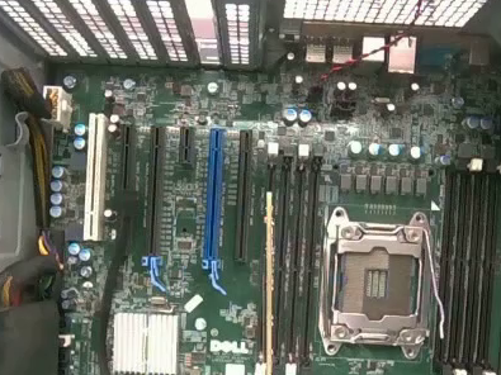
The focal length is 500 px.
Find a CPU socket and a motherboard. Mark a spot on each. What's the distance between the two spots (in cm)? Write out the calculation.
CPU socket: pixel (376, 281), depth ≈ 34.8 cm
Motherboard: pixel (383, 167), depth ≈ 34.7 cm
Gap across the image ≈ 8.0 cm
Depth gap = 34.8 − 34.7 = 0.1 cm
Straight-line distance = √(gap across the image² + depth gap²) = √(8.0² + 0.1²) = 8.0 cm
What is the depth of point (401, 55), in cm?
31.7
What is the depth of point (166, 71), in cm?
34.9
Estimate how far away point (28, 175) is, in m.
0.33
